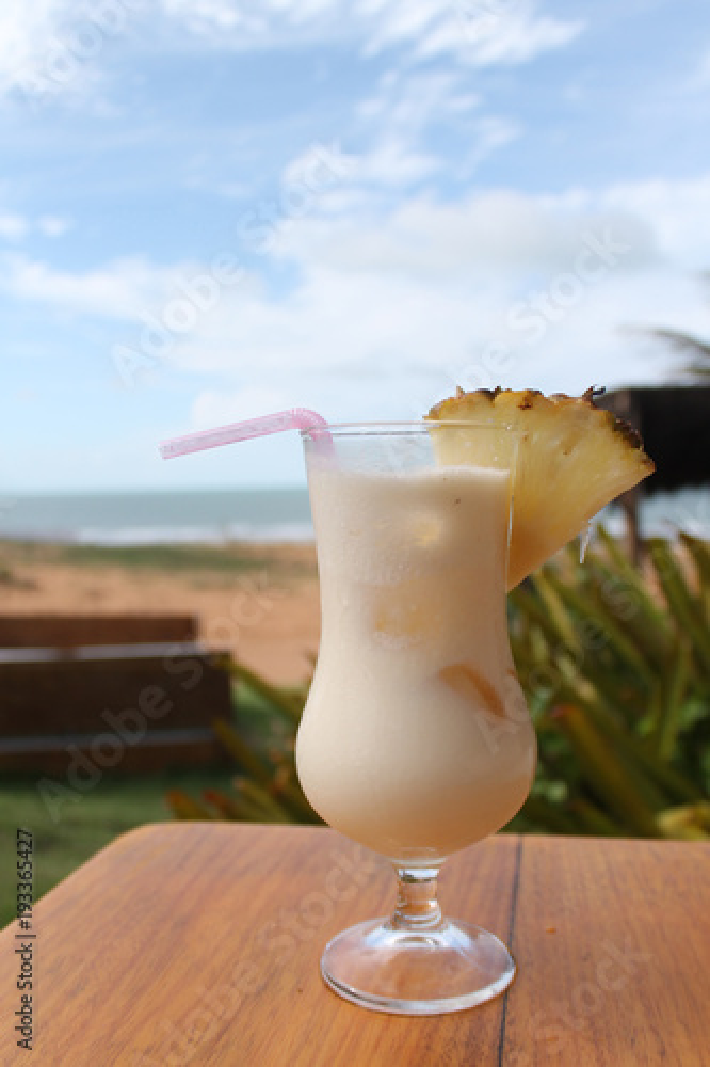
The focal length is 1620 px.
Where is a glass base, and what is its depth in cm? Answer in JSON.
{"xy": [416, 967], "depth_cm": 53.8}
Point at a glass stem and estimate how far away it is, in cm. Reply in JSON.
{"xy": [416, 899], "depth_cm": 55.3}
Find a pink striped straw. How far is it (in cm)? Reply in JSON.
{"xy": [241, 432], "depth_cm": 54.7}
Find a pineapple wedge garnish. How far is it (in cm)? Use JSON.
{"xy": [549, 464], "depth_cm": 54.3}
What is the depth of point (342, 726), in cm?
55.5
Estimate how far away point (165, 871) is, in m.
0.62
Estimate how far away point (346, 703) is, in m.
0.56
